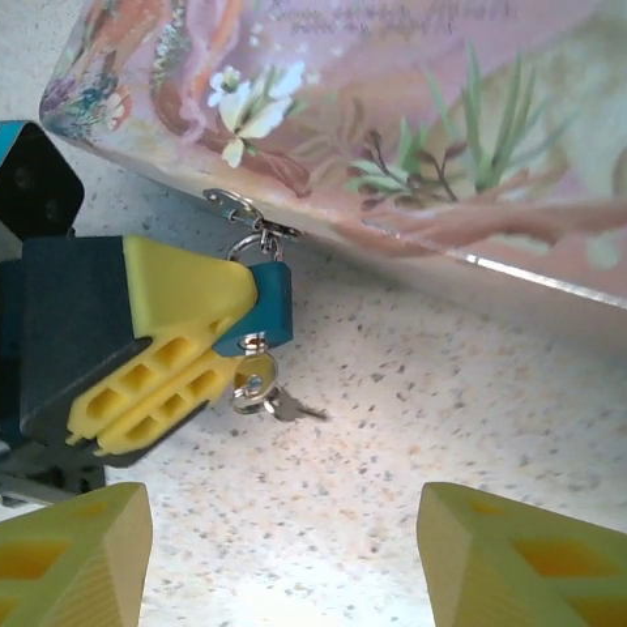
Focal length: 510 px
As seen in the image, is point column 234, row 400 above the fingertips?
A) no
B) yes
B

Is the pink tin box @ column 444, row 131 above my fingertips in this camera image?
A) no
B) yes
B

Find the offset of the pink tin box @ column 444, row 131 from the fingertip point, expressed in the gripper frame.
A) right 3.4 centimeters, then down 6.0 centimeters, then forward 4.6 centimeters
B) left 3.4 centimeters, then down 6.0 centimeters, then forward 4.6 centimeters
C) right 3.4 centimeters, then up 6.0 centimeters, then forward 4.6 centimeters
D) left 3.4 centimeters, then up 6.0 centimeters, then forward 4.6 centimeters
C

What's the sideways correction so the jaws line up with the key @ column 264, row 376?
Left 0.5 centimeters

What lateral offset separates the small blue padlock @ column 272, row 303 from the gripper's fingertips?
Left 0.3 centimeters

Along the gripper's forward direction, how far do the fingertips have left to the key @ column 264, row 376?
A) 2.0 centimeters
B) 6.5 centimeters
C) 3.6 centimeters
B

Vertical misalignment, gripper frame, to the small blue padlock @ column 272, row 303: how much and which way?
Up 1.0 centimeters

